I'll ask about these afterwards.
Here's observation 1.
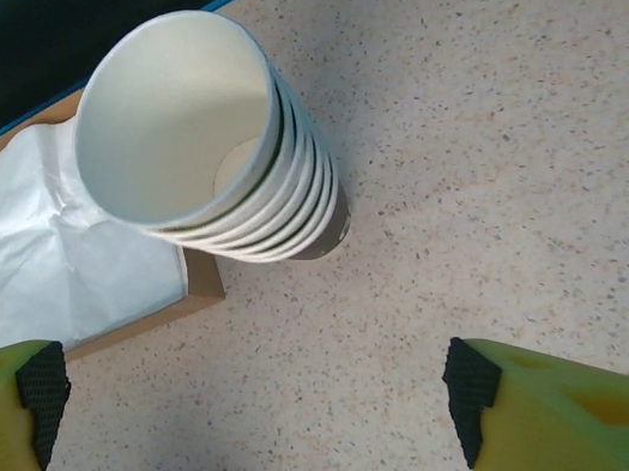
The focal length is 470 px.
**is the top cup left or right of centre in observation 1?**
Left.

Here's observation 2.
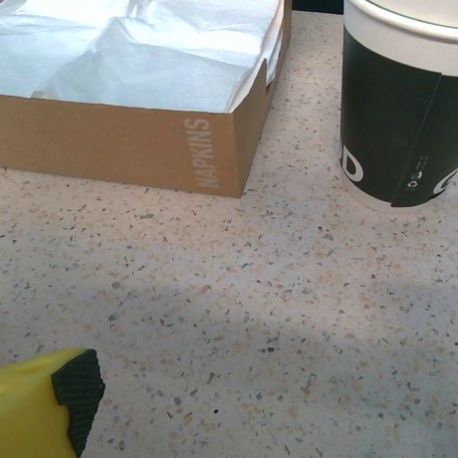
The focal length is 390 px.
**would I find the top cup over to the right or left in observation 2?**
Right.

